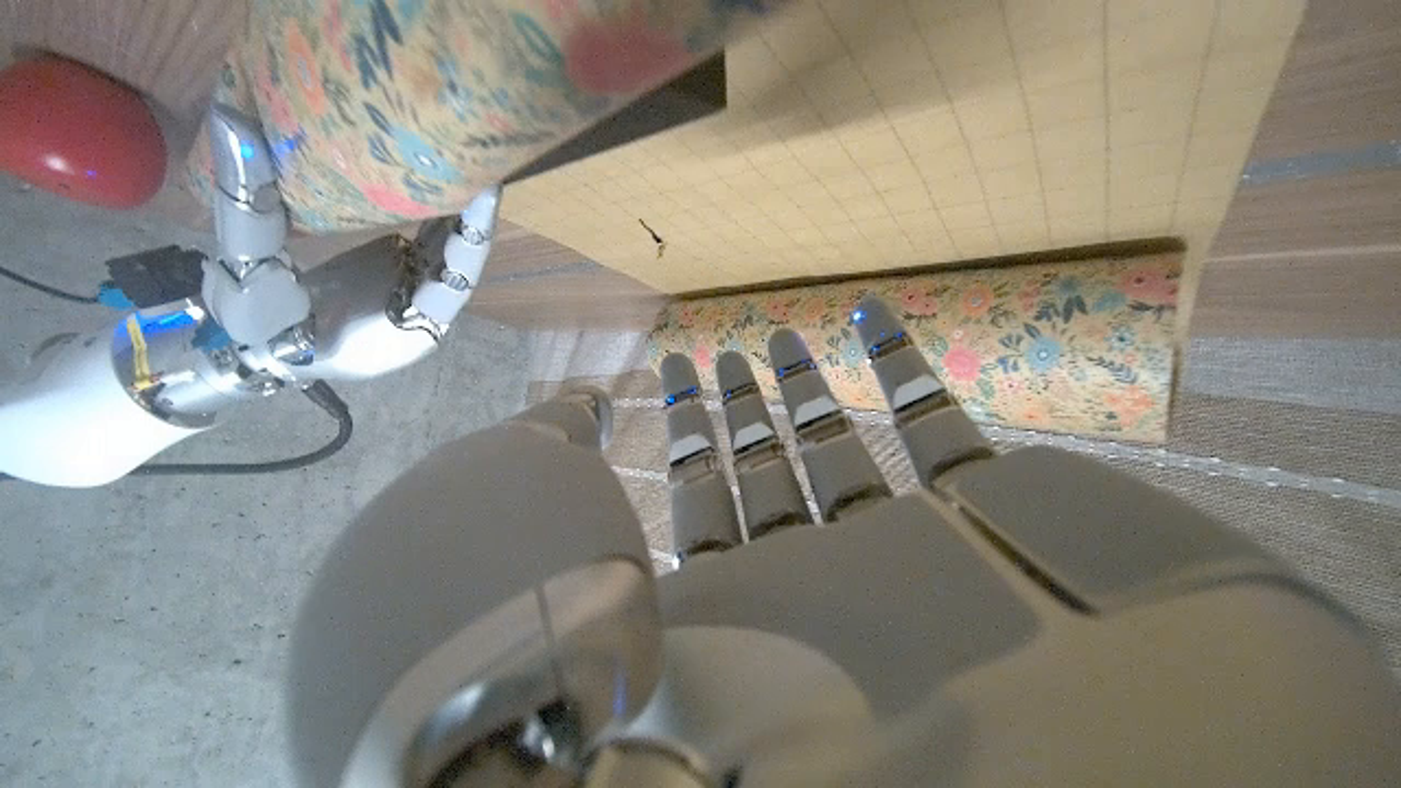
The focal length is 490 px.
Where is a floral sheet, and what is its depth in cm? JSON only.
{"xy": [1043, 338], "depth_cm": 31.1}
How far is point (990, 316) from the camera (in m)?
0.331
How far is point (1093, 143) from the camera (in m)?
0.211
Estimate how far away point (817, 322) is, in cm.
42.7
